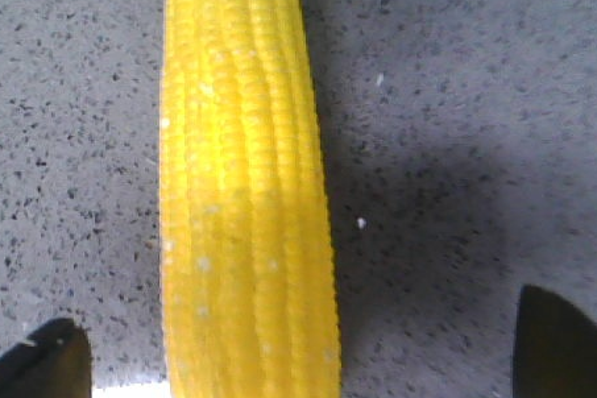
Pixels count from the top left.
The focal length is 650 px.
Advance the TCP 30 millimeters along its approach direction: would it remain short of the corn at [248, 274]? Return a boolean. true
what sideways move puts the gripper in line with the corn? I need it in millimeters. Tell me briefly. About 16 millimeters to the left, I think.
